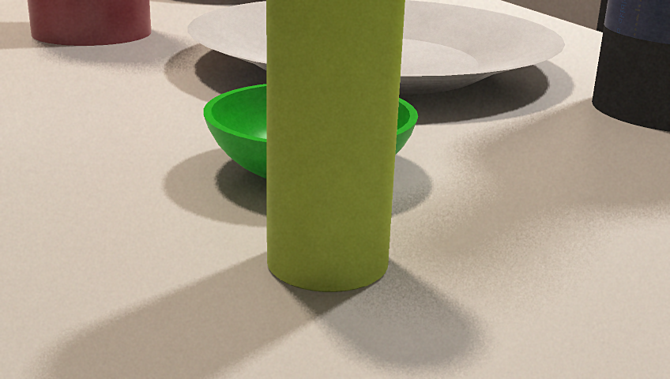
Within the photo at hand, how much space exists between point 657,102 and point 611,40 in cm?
3.8

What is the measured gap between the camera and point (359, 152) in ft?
0.693

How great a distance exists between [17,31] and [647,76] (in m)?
0.388

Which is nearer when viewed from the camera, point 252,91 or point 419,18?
point 252,91

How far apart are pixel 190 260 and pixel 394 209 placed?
3.03 inches

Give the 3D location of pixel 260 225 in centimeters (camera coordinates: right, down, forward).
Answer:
(-2.5, 1.2, 26.6)

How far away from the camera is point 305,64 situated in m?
0.202

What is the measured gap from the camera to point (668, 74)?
0.364m

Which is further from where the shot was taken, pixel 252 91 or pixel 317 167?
pixel 252 91

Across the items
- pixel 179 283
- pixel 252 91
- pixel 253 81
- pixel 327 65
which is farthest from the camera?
pixel 253 81

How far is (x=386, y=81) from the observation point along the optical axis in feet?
0.685

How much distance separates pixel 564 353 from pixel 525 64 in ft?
0.728

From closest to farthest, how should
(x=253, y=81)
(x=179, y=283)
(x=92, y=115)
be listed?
1. (x=179, y=283)
2. (x=92, y=115)
3. (x=253, y=81)

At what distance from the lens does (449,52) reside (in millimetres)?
491

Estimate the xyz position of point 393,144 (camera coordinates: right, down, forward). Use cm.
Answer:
(1.6, -1.2, 22.1)

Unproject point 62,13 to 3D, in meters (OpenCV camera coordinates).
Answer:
(-0.165, -0.107, 0.487)

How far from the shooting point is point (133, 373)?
0.189 metres

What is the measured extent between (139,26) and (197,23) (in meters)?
0.066

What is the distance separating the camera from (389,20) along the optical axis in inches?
7.96

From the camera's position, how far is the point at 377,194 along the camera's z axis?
220 mm

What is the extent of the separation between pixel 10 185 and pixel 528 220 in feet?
0.606

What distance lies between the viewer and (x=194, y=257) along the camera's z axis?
0.798ft
